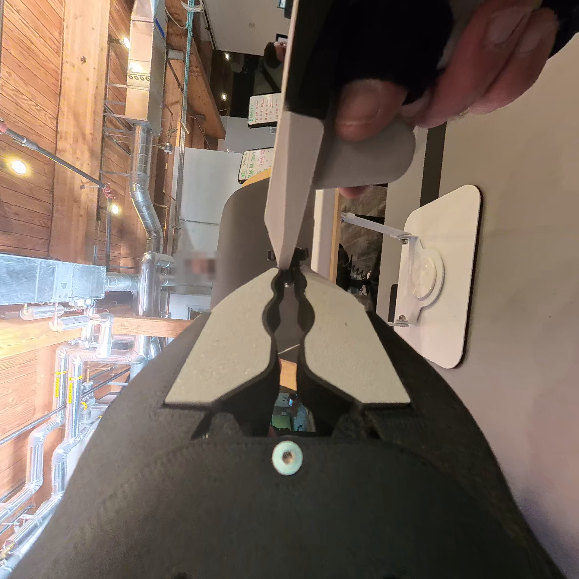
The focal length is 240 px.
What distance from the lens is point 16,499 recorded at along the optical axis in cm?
208.4

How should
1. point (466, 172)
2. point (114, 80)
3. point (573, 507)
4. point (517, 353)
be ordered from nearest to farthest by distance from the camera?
point (573, 507), point (517, 353), point (466, 172), point (114, 80)

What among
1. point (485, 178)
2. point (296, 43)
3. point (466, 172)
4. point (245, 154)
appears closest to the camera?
point (296, 43)

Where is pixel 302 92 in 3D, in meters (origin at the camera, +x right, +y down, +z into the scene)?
(0.004, -0.063, 0.078)

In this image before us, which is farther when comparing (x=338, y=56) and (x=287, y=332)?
(x=287, y=332)

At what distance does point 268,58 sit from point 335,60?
398.0 centimetres

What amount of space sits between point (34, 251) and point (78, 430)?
187.7cm

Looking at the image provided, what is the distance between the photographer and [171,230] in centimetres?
432.7

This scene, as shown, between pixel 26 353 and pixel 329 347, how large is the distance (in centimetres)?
371.2

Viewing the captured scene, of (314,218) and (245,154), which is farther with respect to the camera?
(245,154)

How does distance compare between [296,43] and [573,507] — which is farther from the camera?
[573,507]

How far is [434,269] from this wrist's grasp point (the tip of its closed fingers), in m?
0.274

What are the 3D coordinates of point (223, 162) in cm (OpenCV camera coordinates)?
(-123.5, -237.1, 455.2)

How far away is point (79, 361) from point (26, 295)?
1.062 m

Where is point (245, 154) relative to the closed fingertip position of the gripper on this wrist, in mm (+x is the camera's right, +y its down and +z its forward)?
(-273, -827, 1368)

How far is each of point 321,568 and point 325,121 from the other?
0.120 metres

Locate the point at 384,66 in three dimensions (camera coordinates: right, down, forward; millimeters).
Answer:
(31, -73, 79)

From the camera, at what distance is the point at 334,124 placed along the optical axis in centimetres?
9.3

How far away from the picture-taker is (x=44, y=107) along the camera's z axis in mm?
2451

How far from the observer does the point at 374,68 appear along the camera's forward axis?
0.079 meters

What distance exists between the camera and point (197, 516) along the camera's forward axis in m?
0.042

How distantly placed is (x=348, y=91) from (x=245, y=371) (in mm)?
99

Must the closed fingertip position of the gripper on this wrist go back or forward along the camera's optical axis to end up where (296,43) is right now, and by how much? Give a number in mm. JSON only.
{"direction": "back", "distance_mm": 72}

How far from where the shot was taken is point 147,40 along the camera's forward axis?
2.820 metres

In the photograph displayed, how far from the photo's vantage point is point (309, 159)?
91 mm

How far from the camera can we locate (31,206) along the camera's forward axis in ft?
7.918

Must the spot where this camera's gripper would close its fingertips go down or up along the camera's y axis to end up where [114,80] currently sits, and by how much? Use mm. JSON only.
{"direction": "up", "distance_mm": 2892}
